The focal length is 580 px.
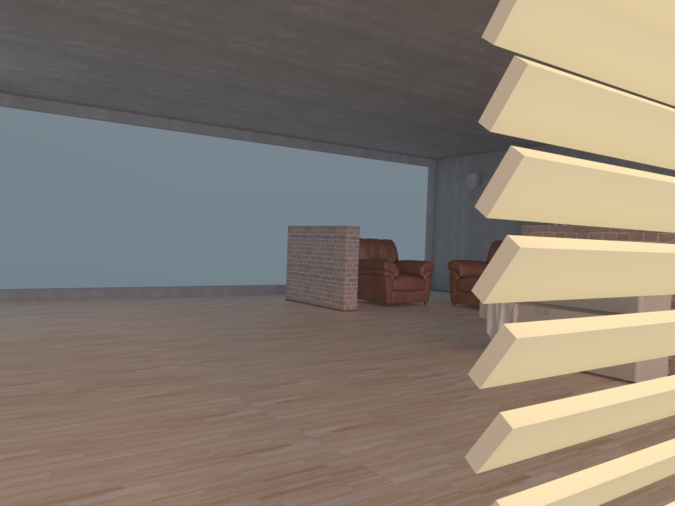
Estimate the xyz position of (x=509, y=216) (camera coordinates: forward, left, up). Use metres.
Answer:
(0.45, -0.13, 0.03)

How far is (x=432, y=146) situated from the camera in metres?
9.58

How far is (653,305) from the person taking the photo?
3851 mm

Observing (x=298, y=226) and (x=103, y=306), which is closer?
(x=103, y=306)

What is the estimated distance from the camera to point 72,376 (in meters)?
3.48

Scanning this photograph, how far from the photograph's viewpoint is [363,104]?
6823 millimetres

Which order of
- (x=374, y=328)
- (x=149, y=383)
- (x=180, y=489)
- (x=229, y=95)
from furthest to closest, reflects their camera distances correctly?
(x=229, y=95)
(x=374, y=328)
(x=149, y=383)
(x=180, y=489)

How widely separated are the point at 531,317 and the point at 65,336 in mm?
3689

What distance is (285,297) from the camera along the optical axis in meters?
8.32

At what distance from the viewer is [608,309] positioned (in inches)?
155

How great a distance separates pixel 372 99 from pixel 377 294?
8.94 feet

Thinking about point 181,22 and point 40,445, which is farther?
point 181,22

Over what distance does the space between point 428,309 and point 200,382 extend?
4.78 metres

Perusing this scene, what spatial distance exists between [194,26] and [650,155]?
4.47 m

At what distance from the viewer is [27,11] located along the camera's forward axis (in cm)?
430

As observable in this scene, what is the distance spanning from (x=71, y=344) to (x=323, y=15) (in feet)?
10.2

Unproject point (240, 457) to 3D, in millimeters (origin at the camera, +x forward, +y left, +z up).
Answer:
(2293, 381, -803)

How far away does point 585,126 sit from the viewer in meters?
0.49

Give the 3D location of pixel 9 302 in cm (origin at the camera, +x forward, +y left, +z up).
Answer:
(689, 387, -59)

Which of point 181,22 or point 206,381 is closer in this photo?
point 206,381

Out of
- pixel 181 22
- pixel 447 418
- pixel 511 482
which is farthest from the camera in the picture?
pixel 181 22

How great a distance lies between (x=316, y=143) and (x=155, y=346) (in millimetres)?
5664

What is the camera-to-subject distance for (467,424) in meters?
2.82
